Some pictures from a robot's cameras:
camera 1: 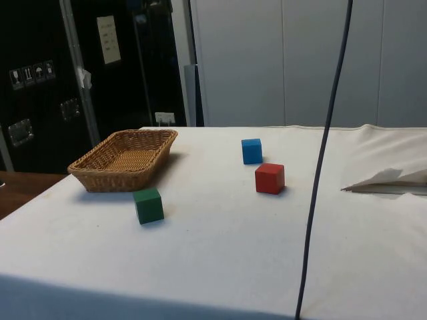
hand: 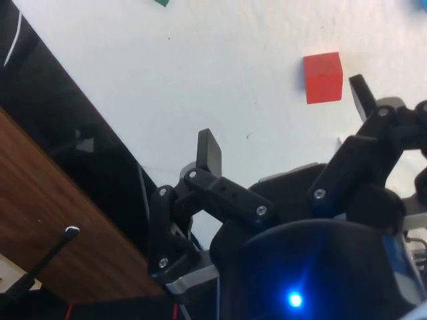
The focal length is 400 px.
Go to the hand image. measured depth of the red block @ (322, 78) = 56 cm
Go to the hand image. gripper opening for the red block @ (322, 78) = 5 cm
